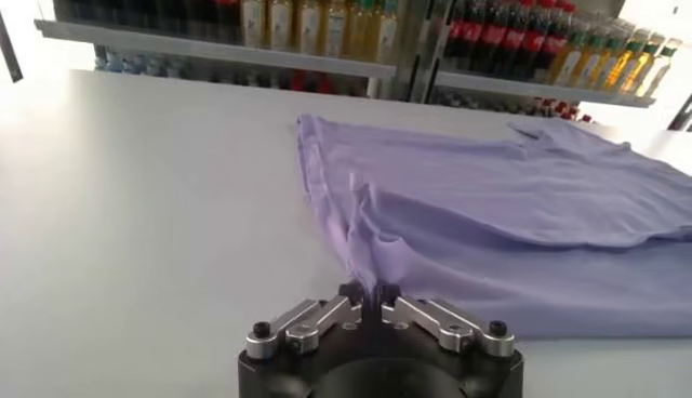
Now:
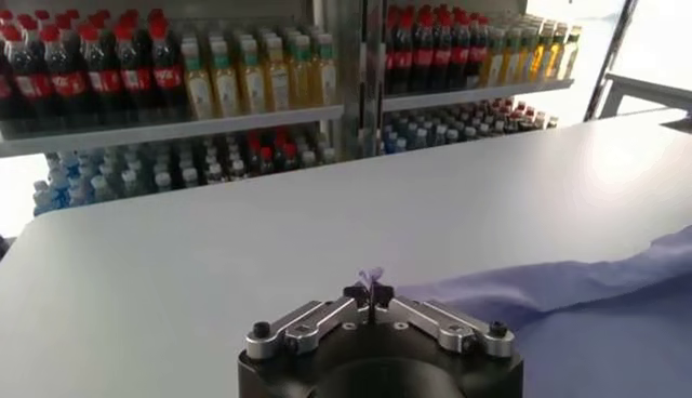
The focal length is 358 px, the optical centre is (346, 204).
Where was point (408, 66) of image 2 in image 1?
[474, 41]
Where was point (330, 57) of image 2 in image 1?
[394, 11]
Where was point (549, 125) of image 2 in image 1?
hidden
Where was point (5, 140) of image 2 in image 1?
[59, 20]
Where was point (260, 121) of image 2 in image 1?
[307, 63]
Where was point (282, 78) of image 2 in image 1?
[339, 22]
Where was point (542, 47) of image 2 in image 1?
[629, 53]
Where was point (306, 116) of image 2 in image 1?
[356, 69]
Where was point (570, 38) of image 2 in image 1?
[664, 51]
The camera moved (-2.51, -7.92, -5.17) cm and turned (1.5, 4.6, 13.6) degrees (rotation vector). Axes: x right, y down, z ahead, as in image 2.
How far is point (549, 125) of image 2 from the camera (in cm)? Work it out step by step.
Match in image 1: hidden, so can't triangulate
Depth by eye: about 143.2 cm
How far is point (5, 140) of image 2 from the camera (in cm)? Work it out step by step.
Match in image 1: (59, 20)
Lens distortion: small
Corrected for the turn = (59, 20) rotated by (-1.5, -4.6, -13.6) degrees = (-26, 99)
Disparity in y = 99 - 140 = -41 px
Pixels from centre = 99 - 204 = -105 px
Depth = (focal length * move down - pixels from centre * move ahead) / disparity = (358 * (-7.92) - (-105) * (-5.17)) / (-41) = (-2835.36 - 542.85) / (-41) = -3378.21 / (-41) = 82.4 cm
